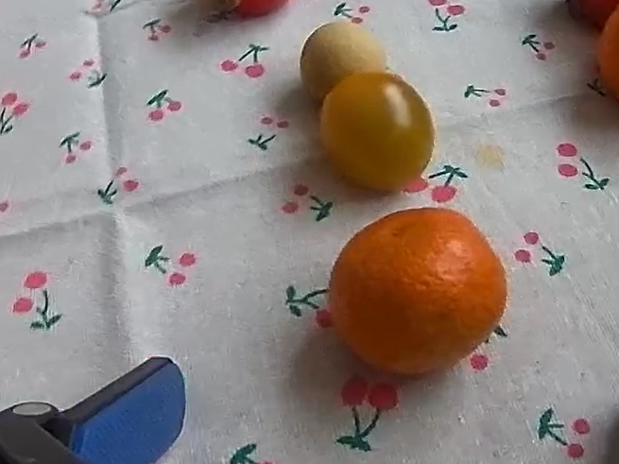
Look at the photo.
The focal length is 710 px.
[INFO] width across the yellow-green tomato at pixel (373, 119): 1 in
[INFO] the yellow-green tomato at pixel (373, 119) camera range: 7 in
